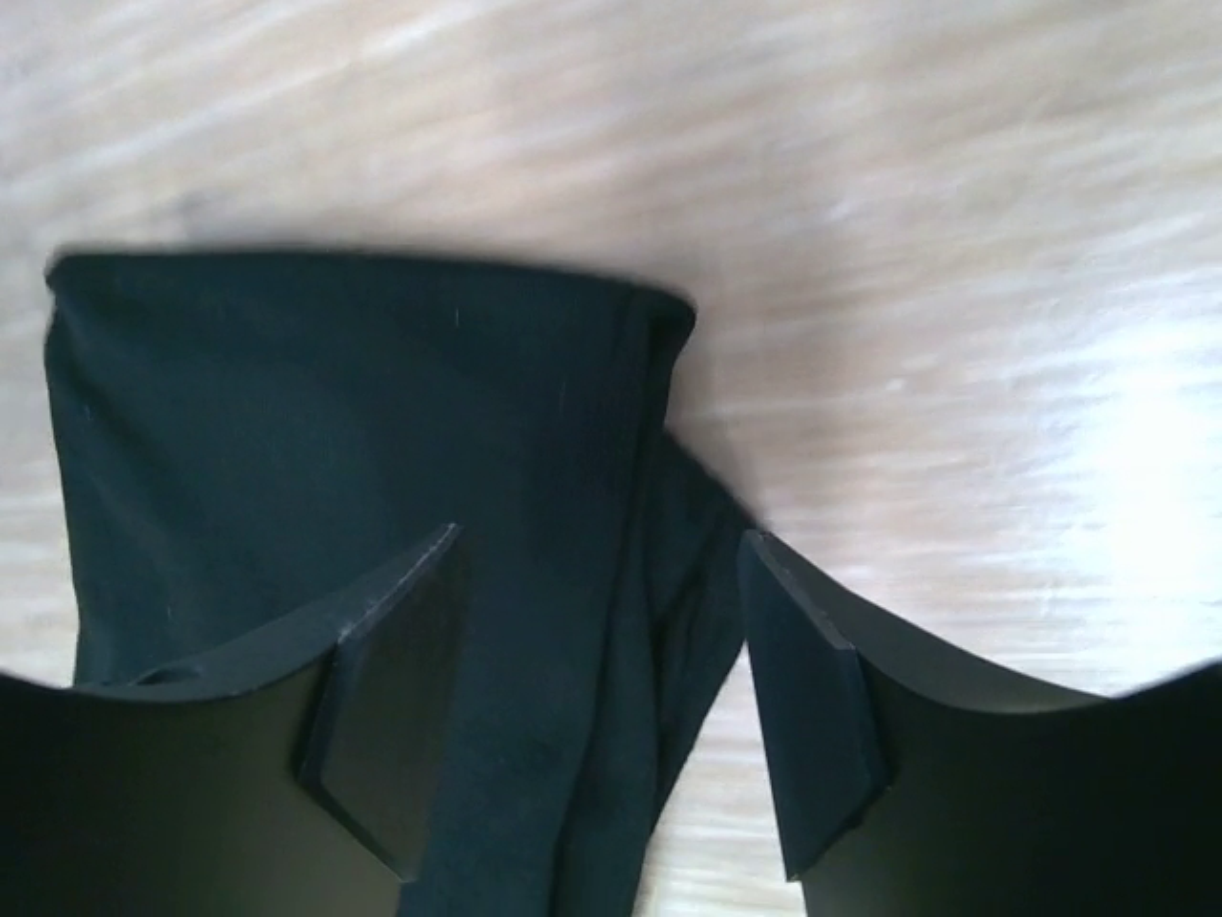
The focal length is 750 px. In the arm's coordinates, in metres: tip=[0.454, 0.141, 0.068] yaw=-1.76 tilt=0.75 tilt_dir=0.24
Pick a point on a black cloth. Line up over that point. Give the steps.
Black cloth: pixel (273, 419)
Spot straight below the gripper: (670, 492)
Error right in the picture ~ -0.123 m
Error up in the picture ~ 0.013 m
Picture right, in the arm's axes = (cos(yaw), sin(yaw)) = (cos(-1.76), sin(-1.76)) = (-0.188, -0.982)
Picture up, in the arm's axes = (-sin(yaw), cos(yaw)) = (0.982, -0.188)
Move = error right * picture right + error up * picture up = -0.123 * (-0.188, -0.982) + 0.013 * (0.982, -0.188) = (0.036, 0.118) m
Target = tip + move = (0.454, 0.141) + (0.036, 0.118) = (0.490, 0.259) m
Length of the move = sqrt(0.036**2 + 0.118**2) = 0.123 m
Lined up already (within 0.02 m)? 0.123 >= 0.02, so no
